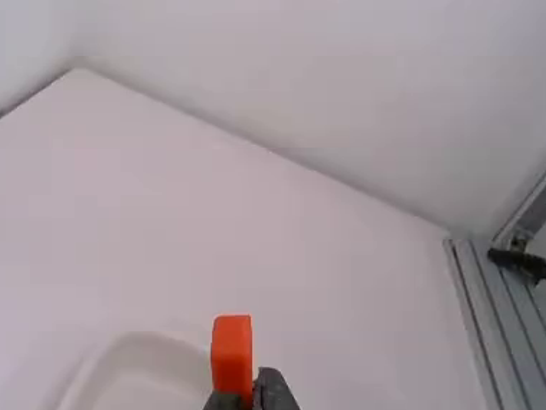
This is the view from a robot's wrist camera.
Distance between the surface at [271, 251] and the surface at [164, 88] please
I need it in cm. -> approx. 37.9 centimeters
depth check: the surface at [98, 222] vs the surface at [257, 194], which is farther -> the surface at [257, 194]
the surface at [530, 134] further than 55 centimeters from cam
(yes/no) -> yes
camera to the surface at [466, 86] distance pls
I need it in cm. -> approx. 86.2 centimeters
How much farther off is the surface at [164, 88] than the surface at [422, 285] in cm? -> approx. 12.8 centimeters
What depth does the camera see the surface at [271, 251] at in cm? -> approx. 71.7 centimeters
